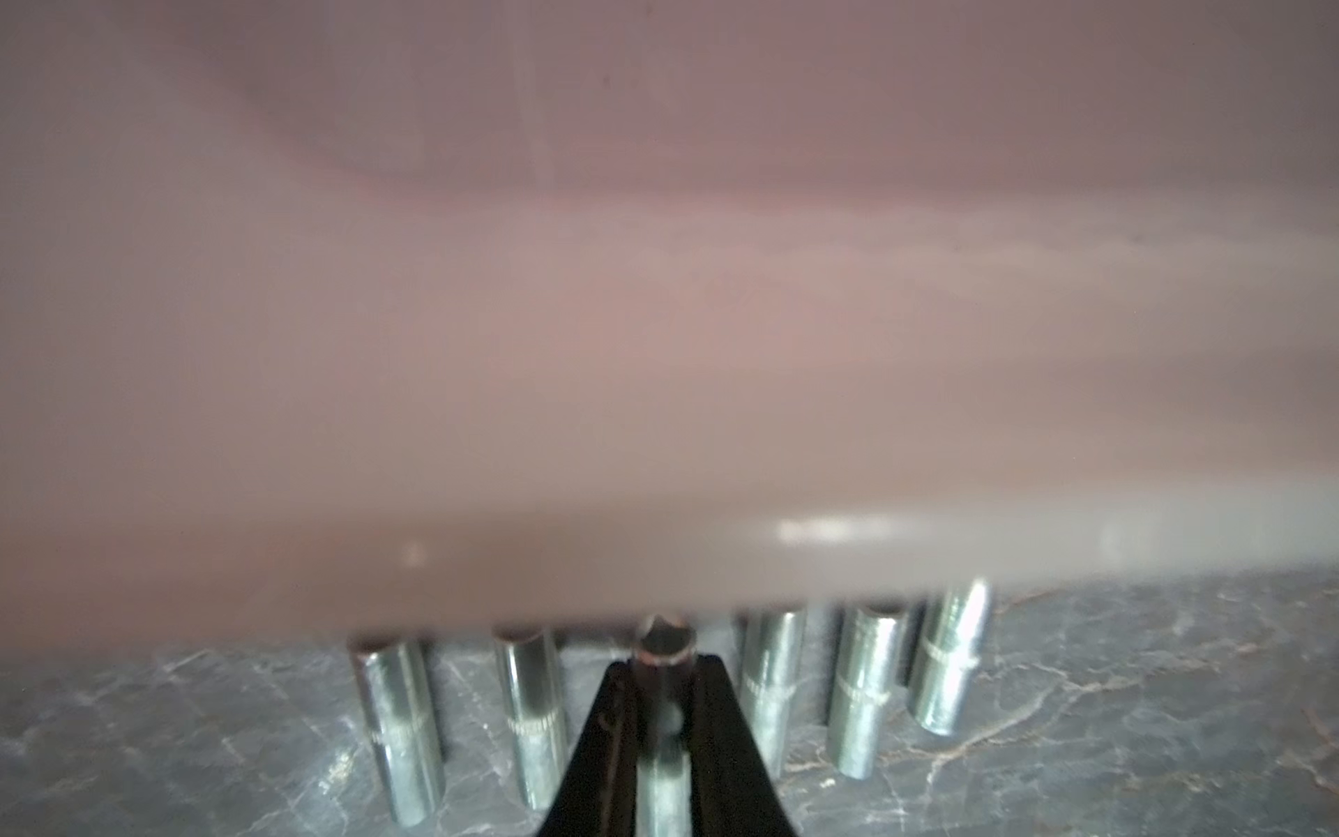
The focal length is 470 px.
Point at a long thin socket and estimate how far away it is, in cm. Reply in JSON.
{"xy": [523, 646], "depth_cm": 9.1}
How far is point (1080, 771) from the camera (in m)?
0.14
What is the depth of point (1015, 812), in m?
0.14
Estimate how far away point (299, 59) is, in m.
0.06
